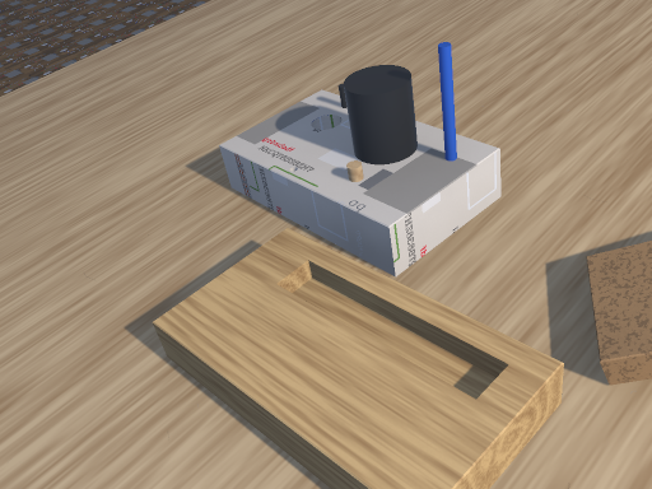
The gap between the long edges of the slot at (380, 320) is 1.9 cm.
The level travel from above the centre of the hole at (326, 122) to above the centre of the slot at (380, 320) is 15.3 cm.
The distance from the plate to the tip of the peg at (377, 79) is 3.7 cm.
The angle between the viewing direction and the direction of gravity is 53°.
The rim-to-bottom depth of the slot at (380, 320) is 1.0 cm.
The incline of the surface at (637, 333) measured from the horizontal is 19°.
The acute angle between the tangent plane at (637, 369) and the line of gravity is 0°.
